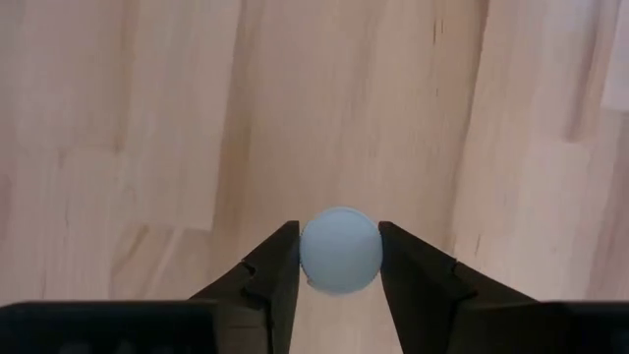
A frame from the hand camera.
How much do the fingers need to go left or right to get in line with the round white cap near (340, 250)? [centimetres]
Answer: 0.3 centimeters left
